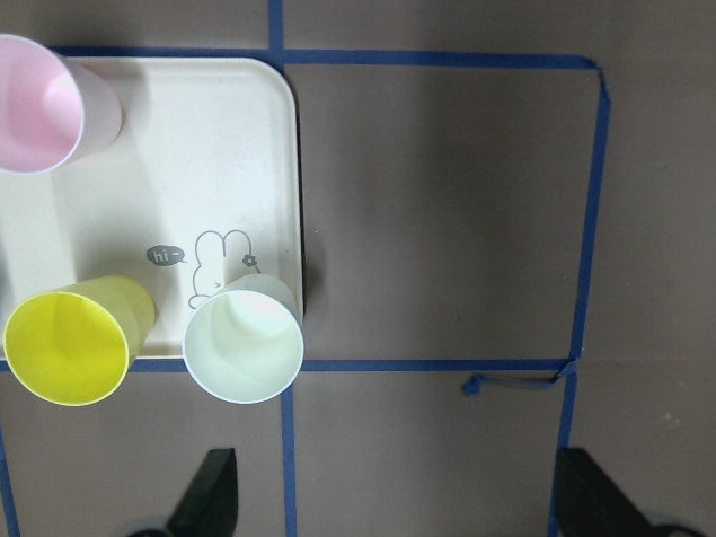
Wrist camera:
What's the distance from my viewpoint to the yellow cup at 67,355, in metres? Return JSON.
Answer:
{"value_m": 0.364}
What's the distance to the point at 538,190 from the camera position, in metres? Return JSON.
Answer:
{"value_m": 0.401}
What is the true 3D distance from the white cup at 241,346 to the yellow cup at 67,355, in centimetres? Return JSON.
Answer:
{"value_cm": 11.9}
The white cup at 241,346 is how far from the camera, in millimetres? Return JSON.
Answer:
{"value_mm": 397}
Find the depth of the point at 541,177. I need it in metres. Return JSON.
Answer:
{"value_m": 0.399}
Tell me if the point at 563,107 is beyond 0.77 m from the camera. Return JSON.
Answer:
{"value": false}
